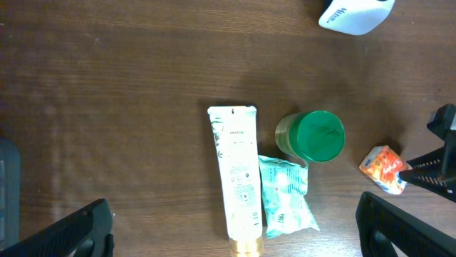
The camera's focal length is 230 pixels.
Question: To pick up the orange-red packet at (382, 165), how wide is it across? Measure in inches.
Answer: 3.0 in

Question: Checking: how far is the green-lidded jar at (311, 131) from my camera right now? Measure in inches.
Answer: 11.4 in

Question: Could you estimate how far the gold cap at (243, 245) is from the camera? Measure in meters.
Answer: 0.316 m

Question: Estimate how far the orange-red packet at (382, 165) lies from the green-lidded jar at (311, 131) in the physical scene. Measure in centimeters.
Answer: 17.0 cm

